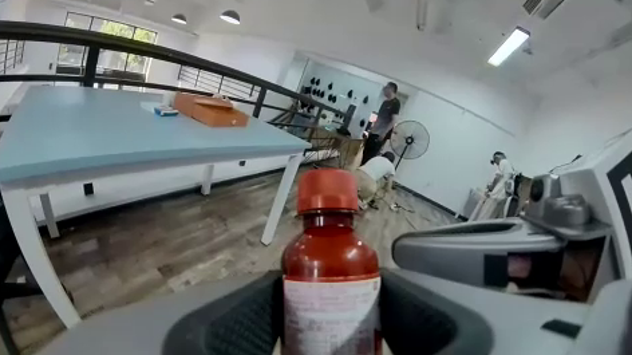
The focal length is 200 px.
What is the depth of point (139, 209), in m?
1.047
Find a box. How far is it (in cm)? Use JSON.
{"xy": [213, 114], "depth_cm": 70.2}
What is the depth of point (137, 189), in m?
1.085
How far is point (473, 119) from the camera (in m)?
3.587
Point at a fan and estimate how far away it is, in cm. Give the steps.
Location: (410, 138)
Opposite edges: (406, 121), (414, 159)
Size in the image = sqrt((414 - 406)^2 + (159 - 121)^2) = 39 px
Physical size ≈ 81.9 cm
Depth = focal length * physical size / size in the image = 200 * 81.9 / 39 = 420.0 cm
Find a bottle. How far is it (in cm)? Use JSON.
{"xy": [332, 338], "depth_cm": 6.9}
